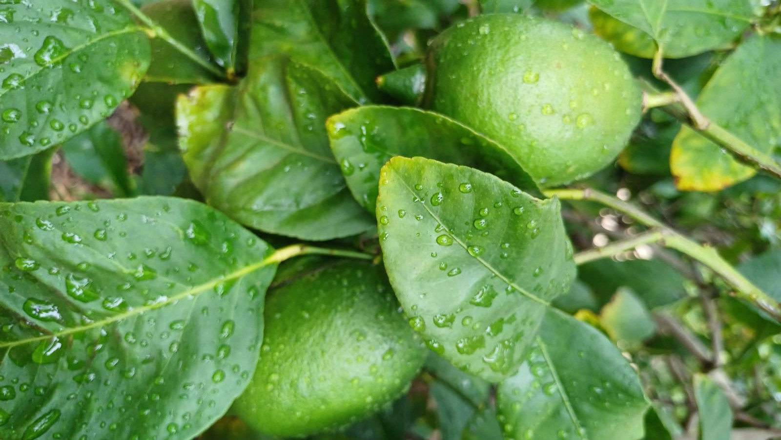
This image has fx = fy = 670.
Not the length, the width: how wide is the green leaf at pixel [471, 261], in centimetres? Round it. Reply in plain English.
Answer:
Roughly 4 cm.
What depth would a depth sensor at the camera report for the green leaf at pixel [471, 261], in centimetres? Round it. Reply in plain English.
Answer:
Maybe 15 cm.
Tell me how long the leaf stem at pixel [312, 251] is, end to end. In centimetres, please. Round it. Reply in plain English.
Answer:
Looks like 3 cm.
